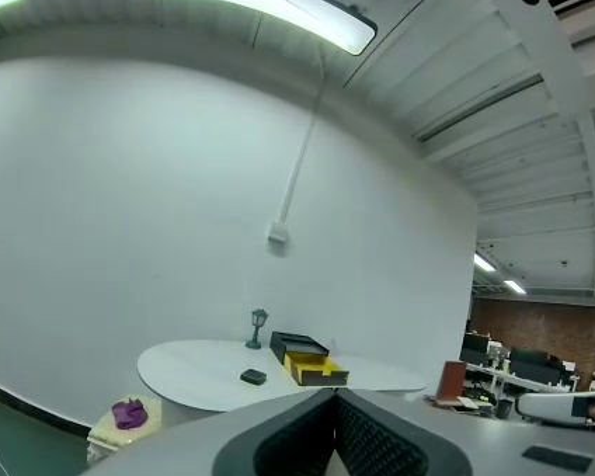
How far off is the spot at pixel column 524, row 343 from whoever took this picture?
9.6 feet
From this vantage point, how far off is the spot at pixel column 352, row 302?
4.0 feet
Seen from the camera, which is farther off, the spot at pixel column 275, row 167 or the spot at pixel column 504, row 260?
the spot at pixel column 504, row 260
The spot at pixel column 437, row 245 and the spot at pixel column 417, row 306: distance?
1.9 feet
